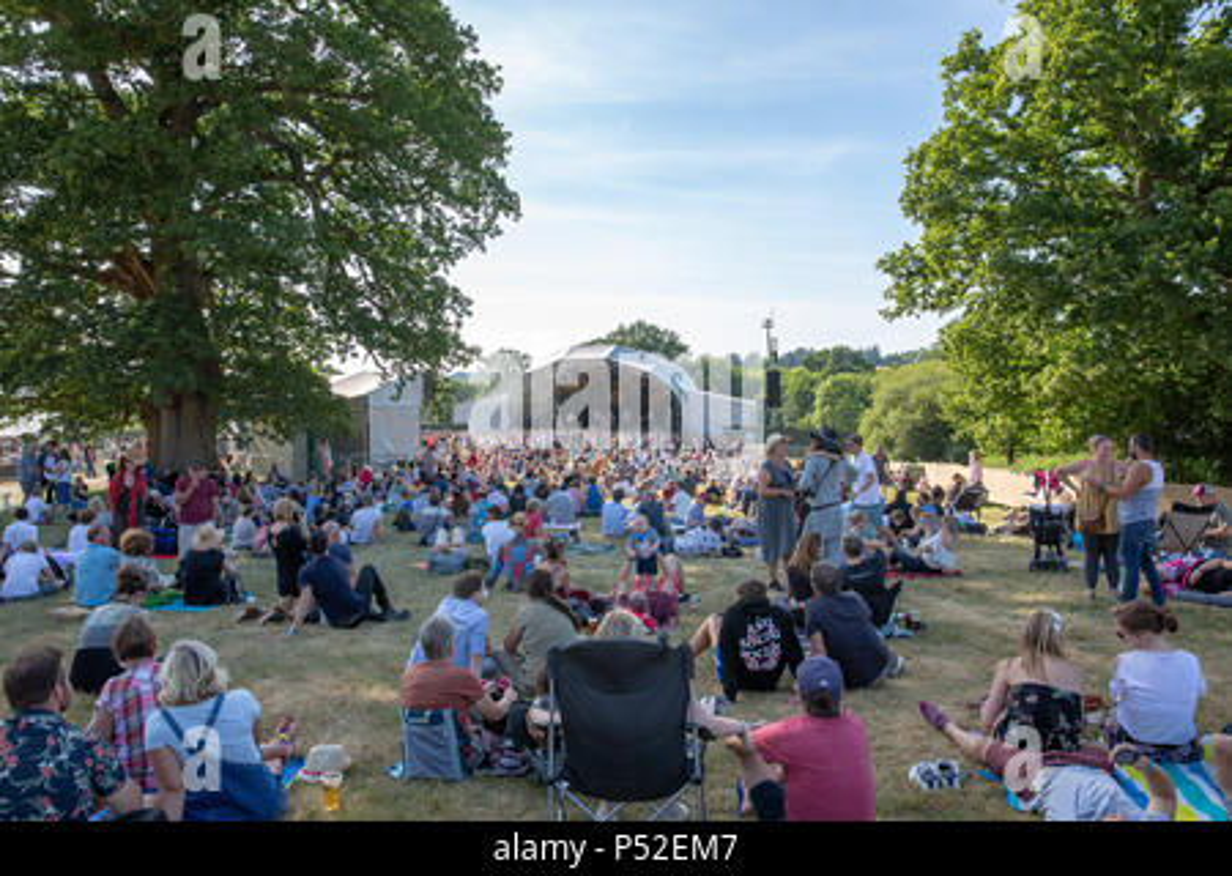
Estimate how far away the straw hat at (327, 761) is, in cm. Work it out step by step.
Edges: (303, 762), (350, 762)
Physical size: about 28.2 cm
Apparent size = 350 - 303 = 47 px
Focal length: about 780 px
Depth = focal length * physical size / apparent size = 780 * 28.2 / 47 = 468.0 cm
